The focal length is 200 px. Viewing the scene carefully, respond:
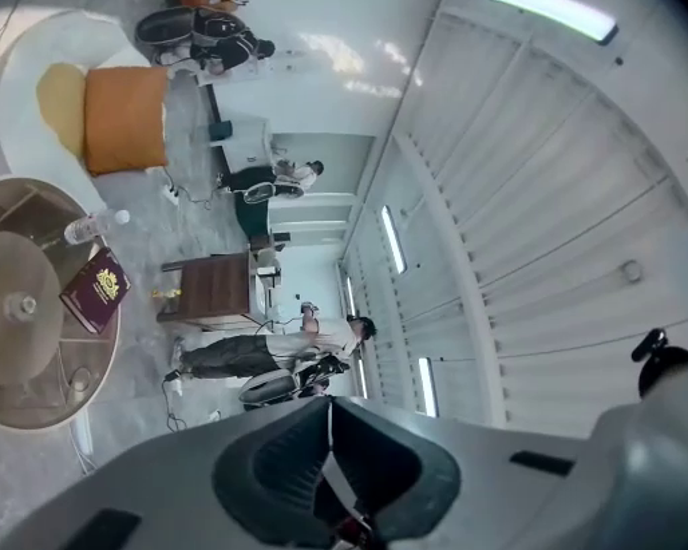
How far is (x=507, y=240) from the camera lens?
160.6 cm

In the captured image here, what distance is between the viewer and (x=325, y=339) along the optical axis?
1403 millimetres

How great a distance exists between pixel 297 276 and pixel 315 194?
1.94m

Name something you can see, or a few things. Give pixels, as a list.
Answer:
- book (97, 289)
- bottle (94, 226)

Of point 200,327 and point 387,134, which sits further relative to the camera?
point 387,134

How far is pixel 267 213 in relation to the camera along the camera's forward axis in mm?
3535

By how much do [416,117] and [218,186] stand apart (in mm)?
3073

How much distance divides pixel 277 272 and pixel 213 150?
7.459 feet

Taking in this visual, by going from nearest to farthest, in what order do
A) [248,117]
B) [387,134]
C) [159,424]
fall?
[159,424]
[248,117]
[387,134]

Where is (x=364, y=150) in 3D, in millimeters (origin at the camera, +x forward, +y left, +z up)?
(3581, -419, 2369)

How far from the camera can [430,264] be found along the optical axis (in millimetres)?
2795

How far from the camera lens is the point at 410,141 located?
9.374 feet

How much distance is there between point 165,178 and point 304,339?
182.2cm

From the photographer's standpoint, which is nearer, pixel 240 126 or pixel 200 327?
pixel 200 327

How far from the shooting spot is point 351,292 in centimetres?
490.3

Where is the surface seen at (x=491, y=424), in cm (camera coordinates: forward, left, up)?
(143.4, -149.0, -141.0)

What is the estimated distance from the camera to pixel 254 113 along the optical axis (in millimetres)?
2371

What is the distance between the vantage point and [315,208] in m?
4.67
